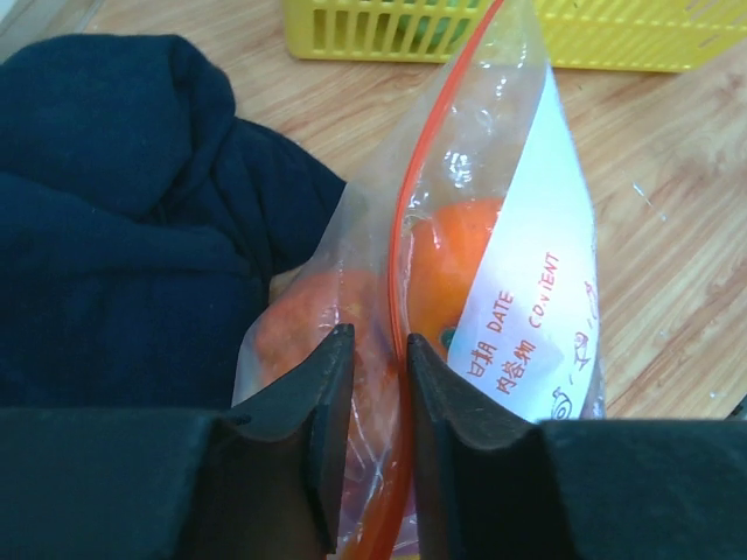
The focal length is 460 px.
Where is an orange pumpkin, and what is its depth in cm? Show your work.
Position in the image: (445, 247)
Edges: (413, 332), (461, 202)
Size in pixels = sqrt((461 - 413)^2 + (332 - 202)^2) = 139 px
Actual size: about 4.7 cm
Depth = focal length * actual size / size in pixels = 460 * 4.7 / 139 = 15.6 cm
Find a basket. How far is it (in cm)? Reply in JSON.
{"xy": [655, 35], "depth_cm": 35.5}
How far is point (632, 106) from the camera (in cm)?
40.7
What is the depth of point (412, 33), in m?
0.32
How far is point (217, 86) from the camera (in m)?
0.26
